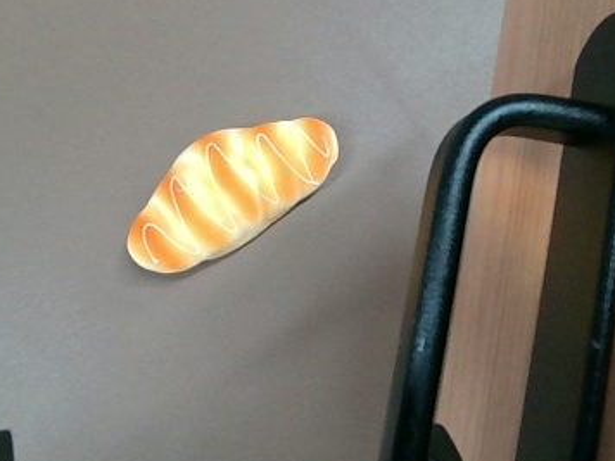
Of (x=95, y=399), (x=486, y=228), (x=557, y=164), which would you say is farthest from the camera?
(x=95, y=399)

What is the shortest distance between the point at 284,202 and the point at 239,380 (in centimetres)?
10.6

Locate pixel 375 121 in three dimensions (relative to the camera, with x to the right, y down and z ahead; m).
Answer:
(0.040, -0.065, 0.399)

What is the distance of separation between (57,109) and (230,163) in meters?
0.12

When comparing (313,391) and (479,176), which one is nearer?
(479,176)

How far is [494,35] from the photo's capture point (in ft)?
1.33

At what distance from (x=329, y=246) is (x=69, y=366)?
0.548 ft

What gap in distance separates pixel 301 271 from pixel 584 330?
0.25m

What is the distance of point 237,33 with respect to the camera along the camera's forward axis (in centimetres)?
39.8

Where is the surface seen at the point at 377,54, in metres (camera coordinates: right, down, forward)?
(0.041, -0.106, 0.401)

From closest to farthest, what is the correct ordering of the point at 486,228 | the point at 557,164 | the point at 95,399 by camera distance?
the point at 557,164, the point at 486,228, the point at 95,399

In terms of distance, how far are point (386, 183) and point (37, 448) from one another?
0.26 meters

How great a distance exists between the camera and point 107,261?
0.39 metres

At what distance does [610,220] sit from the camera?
148 mm

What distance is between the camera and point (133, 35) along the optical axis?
39.6 centimetres

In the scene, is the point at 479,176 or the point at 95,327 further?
the point at 95,327

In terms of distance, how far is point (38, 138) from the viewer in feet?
1.28

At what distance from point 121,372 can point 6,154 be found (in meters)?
0.15

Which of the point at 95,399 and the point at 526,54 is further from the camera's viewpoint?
the point at 95,399

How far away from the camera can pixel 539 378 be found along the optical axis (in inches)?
6.49

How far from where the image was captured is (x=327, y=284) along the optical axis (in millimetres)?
393

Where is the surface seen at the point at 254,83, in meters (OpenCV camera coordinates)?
(-0.032, -0.088, 0.397)

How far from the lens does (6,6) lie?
394 millimetres
